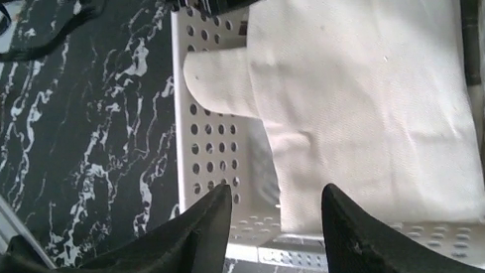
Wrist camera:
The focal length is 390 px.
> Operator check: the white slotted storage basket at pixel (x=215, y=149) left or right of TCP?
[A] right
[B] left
B
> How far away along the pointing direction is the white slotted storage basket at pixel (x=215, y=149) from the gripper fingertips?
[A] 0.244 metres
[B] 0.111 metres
B
